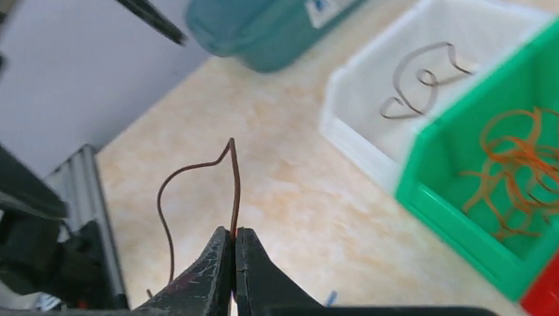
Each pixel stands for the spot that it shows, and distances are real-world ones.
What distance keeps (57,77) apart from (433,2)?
57.1 centimetres

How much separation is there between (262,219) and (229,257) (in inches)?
13.39

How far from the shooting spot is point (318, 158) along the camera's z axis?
46.2 cm

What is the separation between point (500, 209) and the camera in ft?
1.11

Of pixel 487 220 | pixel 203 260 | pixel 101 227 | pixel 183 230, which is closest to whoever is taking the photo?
pixel 203 260

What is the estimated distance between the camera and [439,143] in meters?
0.33

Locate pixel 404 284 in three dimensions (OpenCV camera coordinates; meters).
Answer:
(0.104, 0.106, 0.340)

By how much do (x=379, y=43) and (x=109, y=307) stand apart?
0.43m

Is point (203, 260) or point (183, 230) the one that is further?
point (183, 230)

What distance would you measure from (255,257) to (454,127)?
0.863ft

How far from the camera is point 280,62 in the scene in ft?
1.89

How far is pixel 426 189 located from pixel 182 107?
1.446 ft

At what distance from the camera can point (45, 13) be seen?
0.60 m

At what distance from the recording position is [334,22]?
57.1cm

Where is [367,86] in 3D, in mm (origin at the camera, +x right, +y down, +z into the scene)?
(88, -72, 424)

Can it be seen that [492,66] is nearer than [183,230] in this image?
Yes

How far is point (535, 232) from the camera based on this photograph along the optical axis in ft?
1.03

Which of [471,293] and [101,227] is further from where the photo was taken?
[101,227]

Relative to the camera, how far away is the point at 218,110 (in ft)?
1.99

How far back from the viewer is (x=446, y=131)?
32.3cm

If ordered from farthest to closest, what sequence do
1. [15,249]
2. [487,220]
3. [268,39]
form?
[268,39] > [15,249] > [487,220]

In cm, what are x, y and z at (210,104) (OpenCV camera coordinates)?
(-10.7, -8.2, 62.3)

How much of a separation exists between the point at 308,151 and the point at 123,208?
292 mm
